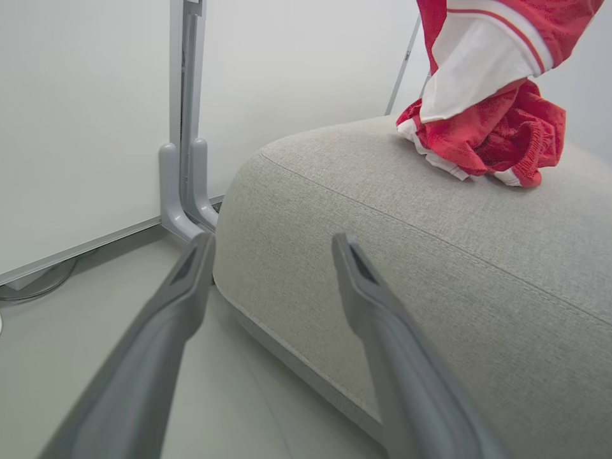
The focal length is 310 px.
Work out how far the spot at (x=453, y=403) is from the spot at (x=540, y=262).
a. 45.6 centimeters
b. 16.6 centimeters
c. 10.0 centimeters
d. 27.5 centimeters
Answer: d.
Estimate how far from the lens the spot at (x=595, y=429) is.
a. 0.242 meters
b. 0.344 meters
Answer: a.
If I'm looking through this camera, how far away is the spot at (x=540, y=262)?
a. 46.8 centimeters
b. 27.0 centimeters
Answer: b.
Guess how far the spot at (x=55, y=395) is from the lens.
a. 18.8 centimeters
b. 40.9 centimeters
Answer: b.
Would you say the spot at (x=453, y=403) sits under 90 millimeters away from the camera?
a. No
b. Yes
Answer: b.
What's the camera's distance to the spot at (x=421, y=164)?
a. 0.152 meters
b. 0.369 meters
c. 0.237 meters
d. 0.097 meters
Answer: b.
